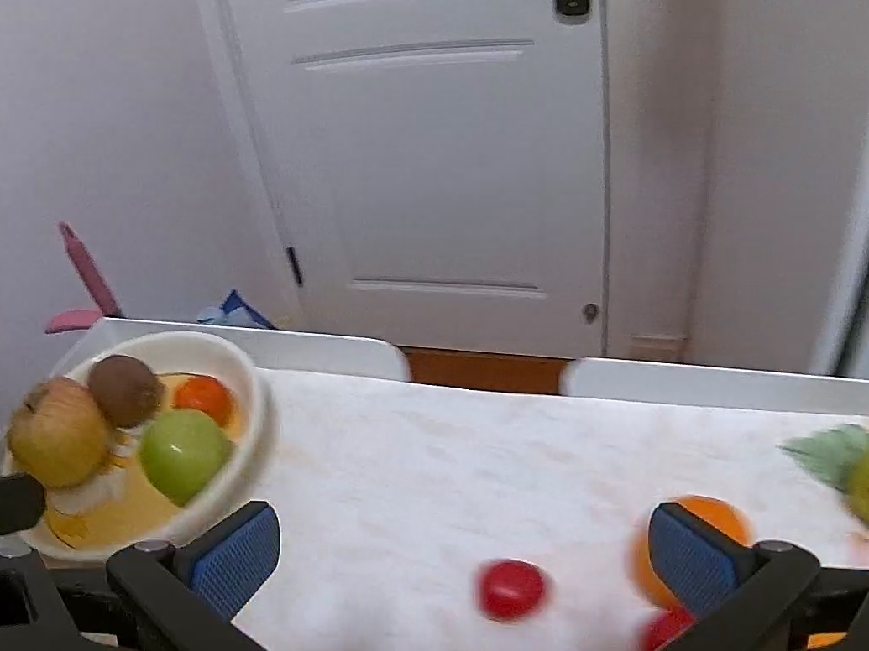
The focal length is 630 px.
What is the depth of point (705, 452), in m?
0.348
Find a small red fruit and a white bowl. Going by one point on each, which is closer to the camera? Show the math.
Small red fruit: at (510, 585), depth ≈ 27.8 cm
White bowl: at (174, 351), depth ≈ 44.0 cm
Comparison: 27.8 < 44.0
Closer: small red fruit
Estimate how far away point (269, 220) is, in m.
1.458
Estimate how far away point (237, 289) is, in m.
1.420
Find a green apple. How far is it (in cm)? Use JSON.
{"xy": [183, 449], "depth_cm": 32.9}
